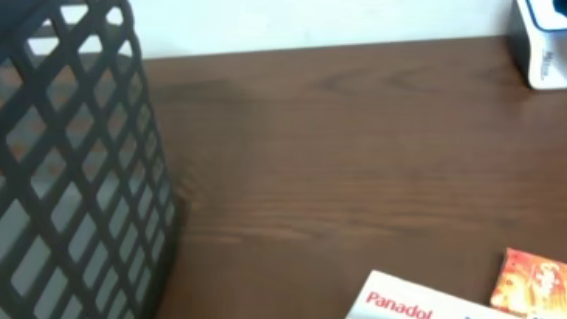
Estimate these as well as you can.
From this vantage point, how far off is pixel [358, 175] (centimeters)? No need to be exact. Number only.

48

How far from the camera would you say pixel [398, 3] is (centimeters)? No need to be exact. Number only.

64

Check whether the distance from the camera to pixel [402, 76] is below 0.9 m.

yes

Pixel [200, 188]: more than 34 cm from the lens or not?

yes

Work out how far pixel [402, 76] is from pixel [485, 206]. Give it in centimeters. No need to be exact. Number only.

23

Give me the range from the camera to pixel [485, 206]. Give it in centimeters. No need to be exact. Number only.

43

